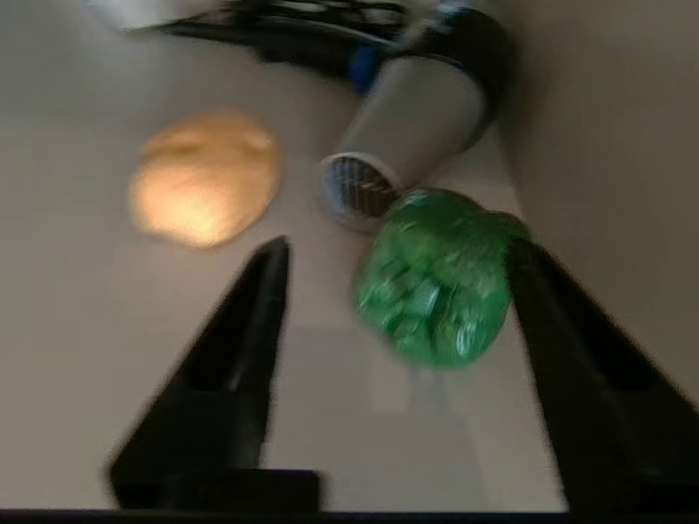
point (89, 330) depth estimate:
7.8 inches.
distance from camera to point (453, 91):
10.5 inches.
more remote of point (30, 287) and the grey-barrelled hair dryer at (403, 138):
The grey-barrelled hair dryer at (403, 138).
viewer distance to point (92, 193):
9.9 inches.
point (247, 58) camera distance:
14.3 inches.
